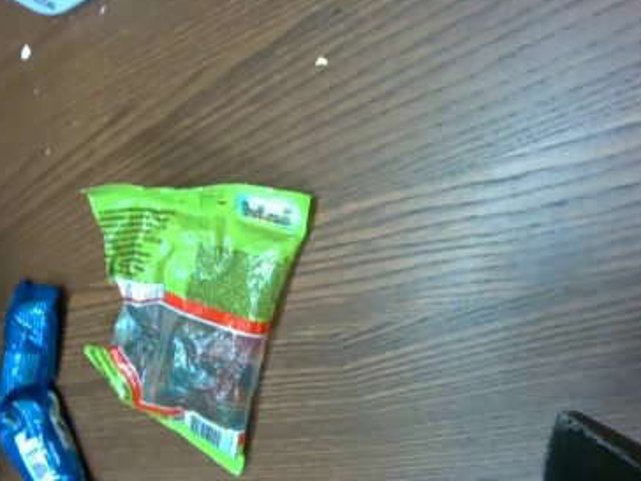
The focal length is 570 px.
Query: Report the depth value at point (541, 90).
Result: 301 mm
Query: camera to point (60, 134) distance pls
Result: 443 mm
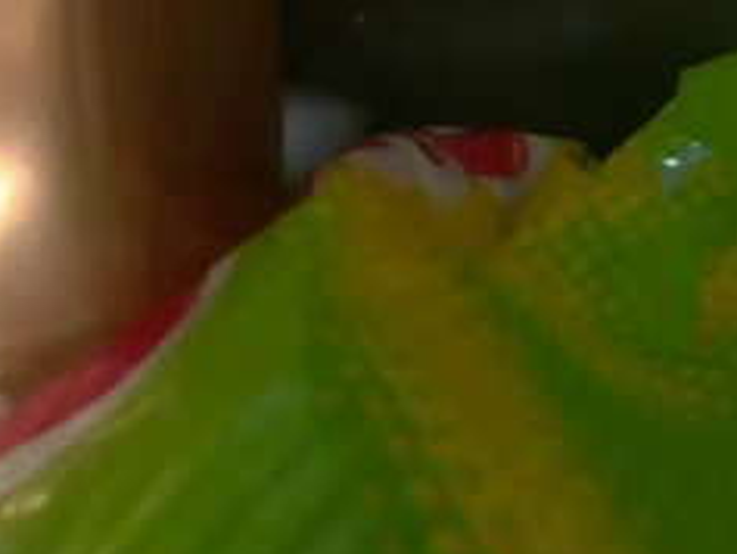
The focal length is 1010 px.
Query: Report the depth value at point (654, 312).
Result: 79 mm
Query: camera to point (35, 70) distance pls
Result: 67 mm
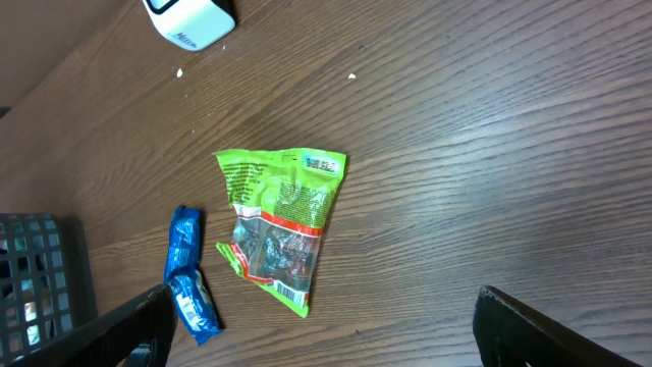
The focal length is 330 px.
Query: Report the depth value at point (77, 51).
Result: 618 mm
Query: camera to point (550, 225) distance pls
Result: 264 mm
